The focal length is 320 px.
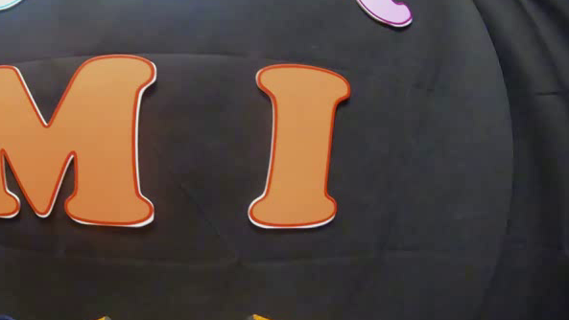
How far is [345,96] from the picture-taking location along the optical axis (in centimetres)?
57.7

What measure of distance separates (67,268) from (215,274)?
0.30m

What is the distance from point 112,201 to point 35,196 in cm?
15.6

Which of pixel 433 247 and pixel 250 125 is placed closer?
pixel 250 125

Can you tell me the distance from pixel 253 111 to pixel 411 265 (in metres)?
0.58

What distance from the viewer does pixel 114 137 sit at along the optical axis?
1.485ft

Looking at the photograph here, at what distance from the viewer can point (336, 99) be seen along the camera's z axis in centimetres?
57.1

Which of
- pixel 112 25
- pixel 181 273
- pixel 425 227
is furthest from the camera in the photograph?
pixel 425 227

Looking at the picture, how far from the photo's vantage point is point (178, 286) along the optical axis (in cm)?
53.4

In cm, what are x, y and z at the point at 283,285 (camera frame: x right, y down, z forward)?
(1.3, 29.6, 60.2)

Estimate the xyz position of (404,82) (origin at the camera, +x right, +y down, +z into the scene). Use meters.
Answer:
(0.275, -0.189, 0.621)

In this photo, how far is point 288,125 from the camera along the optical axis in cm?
54.9

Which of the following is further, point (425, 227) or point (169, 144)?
point (425, 227)

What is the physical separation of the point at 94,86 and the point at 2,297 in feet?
1.96

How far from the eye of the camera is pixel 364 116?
0.60 m

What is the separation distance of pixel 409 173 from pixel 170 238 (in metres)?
0.53

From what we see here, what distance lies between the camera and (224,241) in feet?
1.79

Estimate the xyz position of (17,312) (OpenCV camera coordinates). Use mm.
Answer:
(-587, 411, 421)

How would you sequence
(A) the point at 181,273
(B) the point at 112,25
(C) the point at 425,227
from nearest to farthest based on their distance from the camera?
(B) the point at 112,25 < (A) the point at 181,273 < (C) the point at 425,227

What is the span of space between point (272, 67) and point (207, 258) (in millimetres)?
417

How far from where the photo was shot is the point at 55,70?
40.7cm

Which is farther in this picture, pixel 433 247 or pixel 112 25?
pixel 433 247

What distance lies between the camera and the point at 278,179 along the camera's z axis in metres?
0.56
